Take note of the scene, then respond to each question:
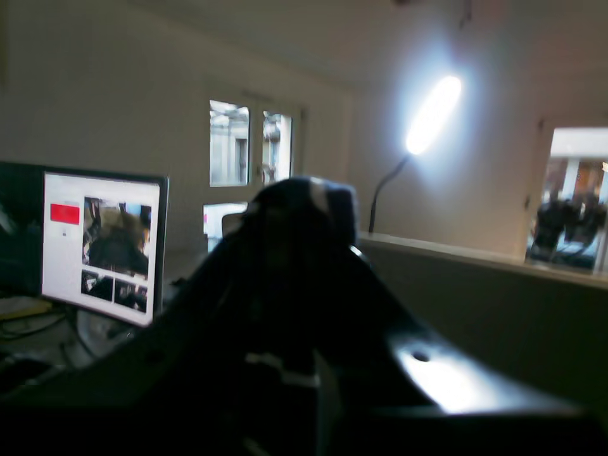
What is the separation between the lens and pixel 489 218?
2767mm

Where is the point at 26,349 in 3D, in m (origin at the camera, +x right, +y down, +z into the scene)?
(-0.739, 0.325, 0.887)

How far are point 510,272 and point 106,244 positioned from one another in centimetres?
75.1

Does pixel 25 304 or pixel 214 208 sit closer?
pixel 25 304

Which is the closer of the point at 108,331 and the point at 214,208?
the point at 108,331

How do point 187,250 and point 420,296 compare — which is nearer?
point 420,296

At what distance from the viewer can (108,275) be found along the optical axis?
2.456ft

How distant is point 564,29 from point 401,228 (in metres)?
1.759

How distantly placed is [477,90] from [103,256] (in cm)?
282.5

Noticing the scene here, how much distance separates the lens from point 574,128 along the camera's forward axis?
2482mm

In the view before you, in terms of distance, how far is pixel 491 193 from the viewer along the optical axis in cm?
273.6

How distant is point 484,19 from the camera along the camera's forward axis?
8.542 ft

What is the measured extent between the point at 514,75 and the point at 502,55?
17.0 cm

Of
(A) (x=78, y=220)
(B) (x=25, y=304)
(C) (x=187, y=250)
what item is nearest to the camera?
(A) (x=78, y=220)

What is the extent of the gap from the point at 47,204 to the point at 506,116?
2892mm

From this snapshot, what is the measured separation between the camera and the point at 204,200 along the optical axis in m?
2.001

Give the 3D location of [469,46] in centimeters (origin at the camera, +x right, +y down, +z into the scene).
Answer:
(124.0, -136.5, 265.4)

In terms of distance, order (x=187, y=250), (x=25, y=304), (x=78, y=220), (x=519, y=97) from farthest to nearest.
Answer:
(x=519, y=97) > (x=187, y=250) > (x=25, y=304) > (x=78, y=220)

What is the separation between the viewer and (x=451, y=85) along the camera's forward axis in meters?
1.064

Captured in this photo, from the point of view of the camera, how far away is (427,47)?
2.753m

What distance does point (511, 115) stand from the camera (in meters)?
2.616

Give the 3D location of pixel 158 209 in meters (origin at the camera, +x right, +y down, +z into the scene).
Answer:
(-0.292, -0.038, 0.684)

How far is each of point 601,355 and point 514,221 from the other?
2.650 metres
